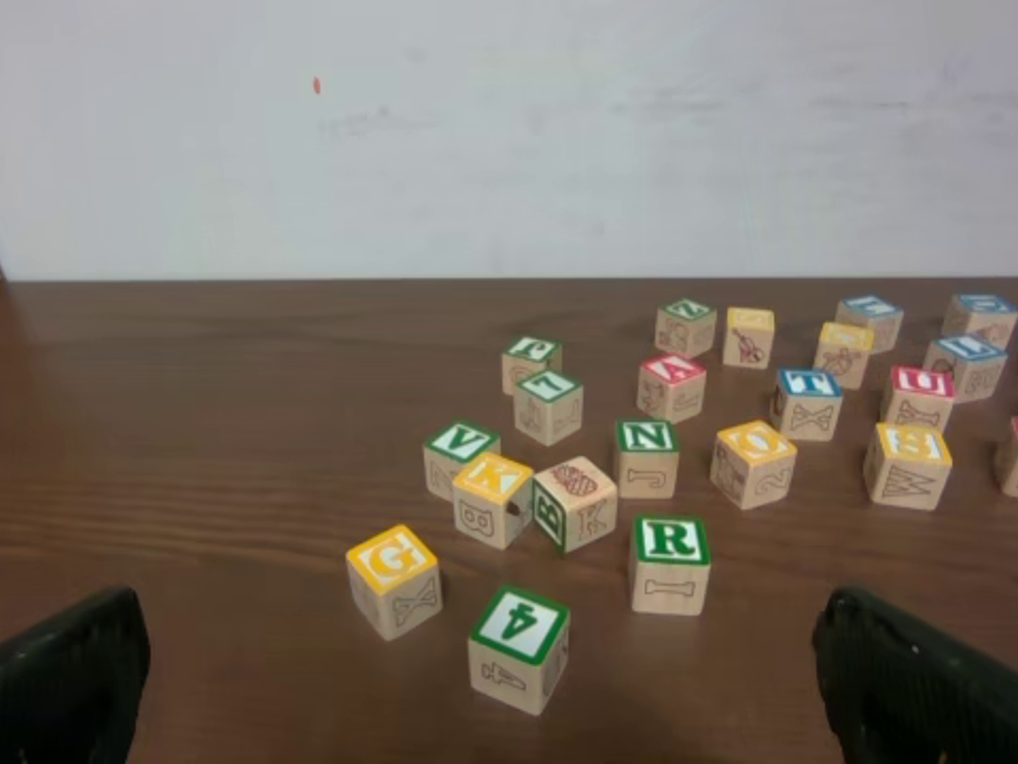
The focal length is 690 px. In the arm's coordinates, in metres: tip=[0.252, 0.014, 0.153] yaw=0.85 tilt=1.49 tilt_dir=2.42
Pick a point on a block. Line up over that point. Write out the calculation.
Block: pixel (518, 639)
Spot straight below the gripper: below the picture
Offset right in the picture ≈ 0.013 m
Offset up in the picture ≈ 0.107 m
Picture right, in the arm's axes = (cos(yaw), sin(yaw)) = (cos(0.85), sin(0.85)) = (0.660, 0.751)
Picture up, in the arm's axes = (-sin(yaw), cos(yaw)) = (-0.751, 0.660)
Move = offset right * picture right + offset up * picture up = 0.013 * (0.660, 0.751) + 0.107 * (-0.751, 0.660) = (-0.072, 0.080) m
Target = tip + move = (0.252, 0.014) + (-0.072, 0.080) = (0.180, 0.094) m
Length of the move = sqrt((-0.072)^2 + 0.080^2) = 0.108 m
Lined up already (within 0.02 m)? 0.108 >= 0.02, so no
